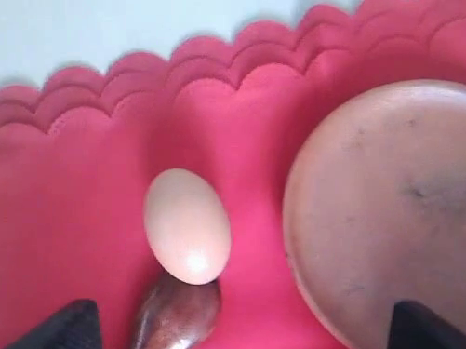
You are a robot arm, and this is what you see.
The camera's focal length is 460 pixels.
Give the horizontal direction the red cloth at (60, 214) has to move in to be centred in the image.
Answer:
right
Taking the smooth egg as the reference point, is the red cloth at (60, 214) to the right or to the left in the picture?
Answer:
left
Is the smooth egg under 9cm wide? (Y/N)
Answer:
Y
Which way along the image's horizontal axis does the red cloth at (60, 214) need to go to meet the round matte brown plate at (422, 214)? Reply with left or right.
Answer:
right
